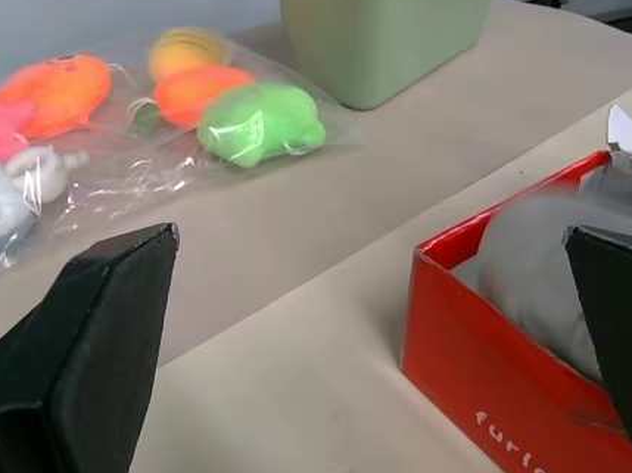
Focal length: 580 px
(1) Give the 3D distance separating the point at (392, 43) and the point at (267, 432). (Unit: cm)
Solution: Around 33.8 cm.
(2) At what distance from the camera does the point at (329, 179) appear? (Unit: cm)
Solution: Estimated at 42.5 cm.
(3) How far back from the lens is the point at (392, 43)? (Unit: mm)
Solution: I'd estimate 477 mm.
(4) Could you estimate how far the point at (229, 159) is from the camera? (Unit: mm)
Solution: Around 418 mm.
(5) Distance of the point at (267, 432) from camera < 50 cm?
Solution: Yep
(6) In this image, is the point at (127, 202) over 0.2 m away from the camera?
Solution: Yep
